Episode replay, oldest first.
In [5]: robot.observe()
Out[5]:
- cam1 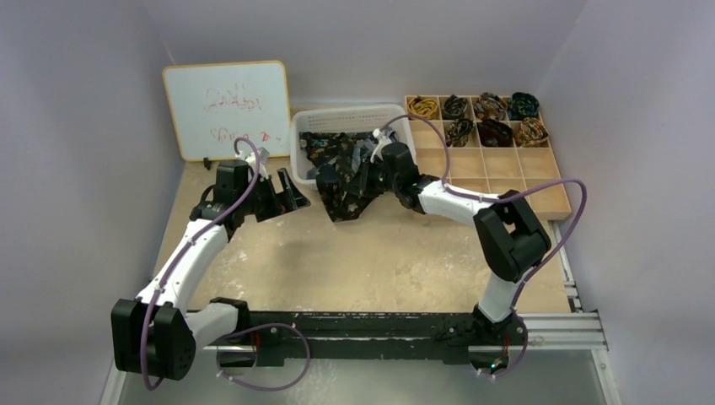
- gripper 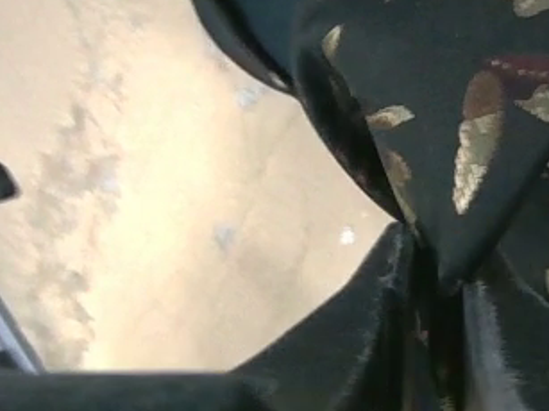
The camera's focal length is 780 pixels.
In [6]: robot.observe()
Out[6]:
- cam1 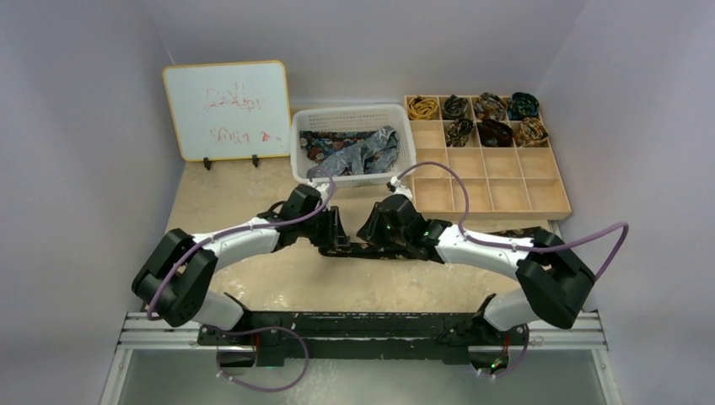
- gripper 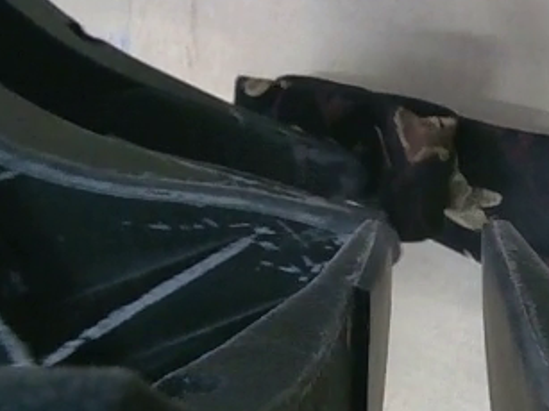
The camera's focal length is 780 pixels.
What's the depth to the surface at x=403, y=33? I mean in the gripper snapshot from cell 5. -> From the lens, the surface at x=403, y=33 is about 119 mm away.
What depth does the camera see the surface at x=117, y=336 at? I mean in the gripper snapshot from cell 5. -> The surface at x=117, y=336 is at a depth of 469 mm.
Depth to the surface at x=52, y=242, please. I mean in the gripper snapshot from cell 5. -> The z-distance from the camera to the surface at x=52, y=242 is 529 mm.
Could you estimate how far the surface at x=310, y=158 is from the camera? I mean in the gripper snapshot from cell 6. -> The z-distance from the camera to the surface at x=310, y=158 is 205 mm.
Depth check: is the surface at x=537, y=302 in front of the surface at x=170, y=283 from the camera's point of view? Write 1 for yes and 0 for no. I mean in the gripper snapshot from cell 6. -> 1
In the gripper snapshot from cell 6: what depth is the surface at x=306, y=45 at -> The picture puts the surface at x=306, y=45 at a depth of 260 mm.
